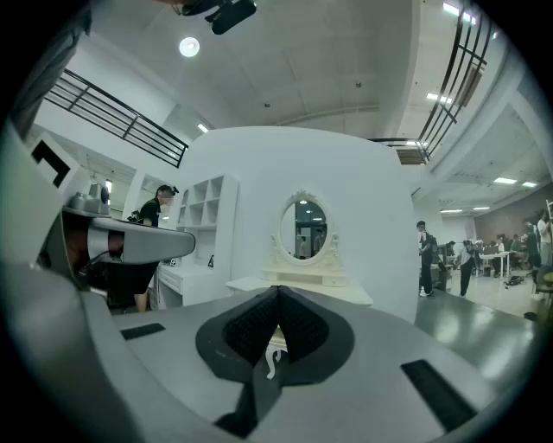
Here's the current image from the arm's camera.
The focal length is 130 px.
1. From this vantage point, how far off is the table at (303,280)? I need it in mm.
The depth is 1024 mm.
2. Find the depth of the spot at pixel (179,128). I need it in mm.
Roughly 2867 mm.
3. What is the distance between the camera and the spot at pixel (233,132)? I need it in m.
It's 1.955 m away.
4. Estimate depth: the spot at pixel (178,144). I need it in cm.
The depth is 265.2 cm.
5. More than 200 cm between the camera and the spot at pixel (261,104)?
Yep
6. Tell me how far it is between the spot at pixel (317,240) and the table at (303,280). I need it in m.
~0.369 m
